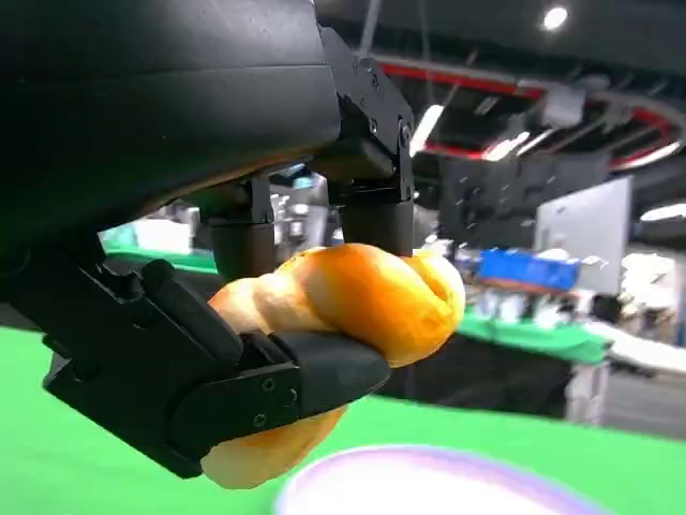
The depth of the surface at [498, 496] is 11.3 in.
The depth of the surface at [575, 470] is 14.9 in.
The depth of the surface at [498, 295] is 41.5 in.
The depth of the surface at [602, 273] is 48.5 in.
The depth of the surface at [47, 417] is 12.3 in.
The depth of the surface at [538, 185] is 90.3 in.
